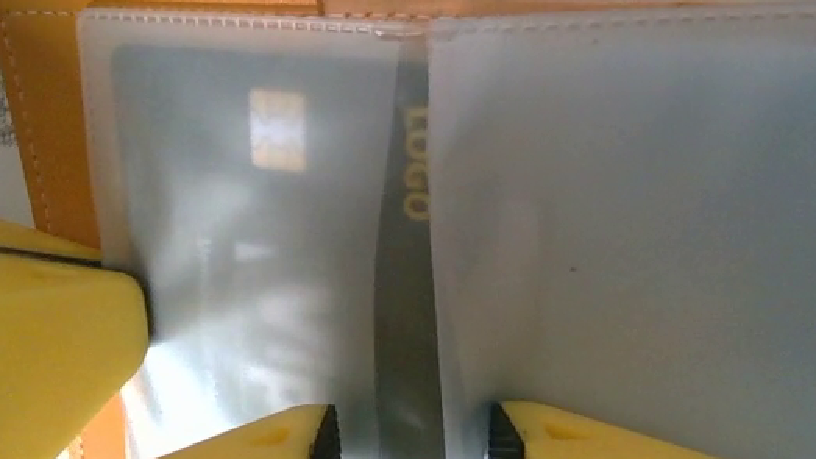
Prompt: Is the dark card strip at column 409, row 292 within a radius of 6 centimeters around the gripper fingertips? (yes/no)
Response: yes

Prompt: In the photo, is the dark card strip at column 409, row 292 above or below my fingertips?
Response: above

